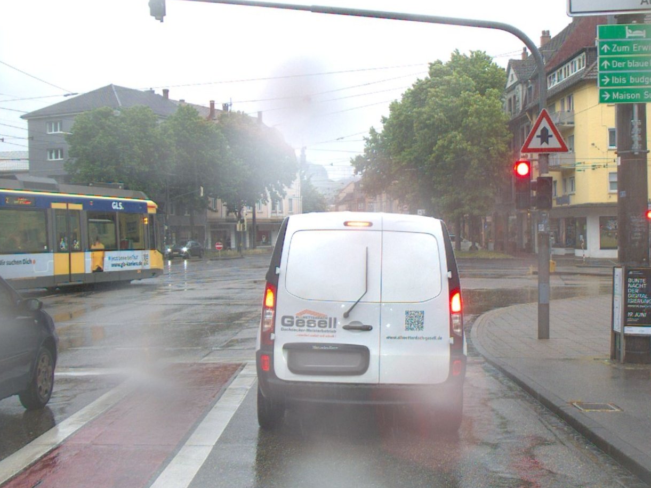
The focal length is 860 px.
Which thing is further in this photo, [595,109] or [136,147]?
[136,147]

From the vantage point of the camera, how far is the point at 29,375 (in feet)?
26.2

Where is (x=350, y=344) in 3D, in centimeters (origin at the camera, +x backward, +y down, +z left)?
(-683, 77, -20)

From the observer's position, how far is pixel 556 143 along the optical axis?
14.6 m

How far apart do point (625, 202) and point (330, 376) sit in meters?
6.38

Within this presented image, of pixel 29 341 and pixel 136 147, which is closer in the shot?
pixel 29 341

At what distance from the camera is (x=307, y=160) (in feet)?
22.6

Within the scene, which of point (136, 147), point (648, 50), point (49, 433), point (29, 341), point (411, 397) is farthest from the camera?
point (136, 147)

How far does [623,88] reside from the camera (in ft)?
37.1

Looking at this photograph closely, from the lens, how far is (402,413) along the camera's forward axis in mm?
6742

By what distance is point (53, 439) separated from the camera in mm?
6899

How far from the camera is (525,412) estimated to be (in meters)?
8.11

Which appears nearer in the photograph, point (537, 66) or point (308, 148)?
point (308, 148)

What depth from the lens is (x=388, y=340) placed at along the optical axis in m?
6.81

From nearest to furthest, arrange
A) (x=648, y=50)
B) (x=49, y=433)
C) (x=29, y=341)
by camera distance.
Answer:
(x=29, y=341), (x=49, y=433), (x=648, y=50)

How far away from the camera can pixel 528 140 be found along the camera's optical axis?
1468 centimetres

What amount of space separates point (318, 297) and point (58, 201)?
2163 cm

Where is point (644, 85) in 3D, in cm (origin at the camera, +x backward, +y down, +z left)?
(-1118, -200, -421)

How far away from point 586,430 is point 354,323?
2143 mm

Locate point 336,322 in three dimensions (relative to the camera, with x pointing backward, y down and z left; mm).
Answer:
(-6823, 595, -89)

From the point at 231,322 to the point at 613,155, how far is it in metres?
6.89

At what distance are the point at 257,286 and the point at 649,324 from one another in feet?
21.8

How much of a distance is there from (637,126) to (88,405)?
25.4 ft
